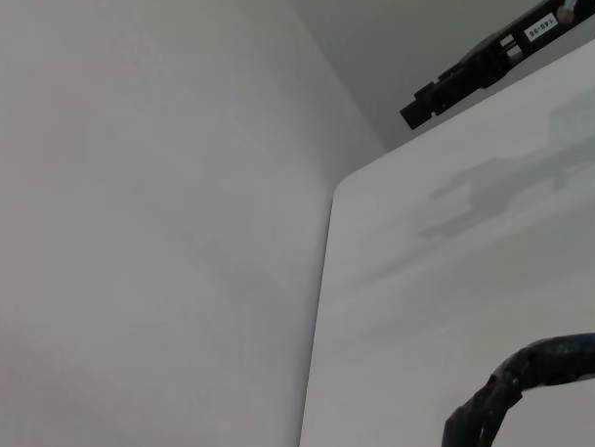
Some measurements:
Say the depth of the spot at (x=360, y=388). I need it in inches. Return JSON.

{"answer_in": 20.0}

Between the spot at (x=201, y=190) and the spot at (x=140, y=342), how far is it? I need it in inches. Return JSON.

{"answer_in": 7.1}

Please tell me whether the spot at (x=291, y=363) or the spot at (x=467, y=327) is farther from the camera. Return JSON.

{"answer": "spot at (x=291, y=363)"}

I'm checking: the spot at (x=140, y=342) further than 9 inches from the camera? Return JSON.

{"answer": true}

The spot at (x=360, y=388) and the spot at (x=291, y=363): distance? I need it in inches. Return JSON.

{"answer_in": 3.3}

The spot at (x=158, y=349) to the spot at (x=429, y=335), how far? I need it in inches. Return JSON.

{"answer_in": 8.8}

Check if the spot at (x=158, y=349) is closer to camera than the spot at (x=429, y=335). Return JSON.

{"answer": true}

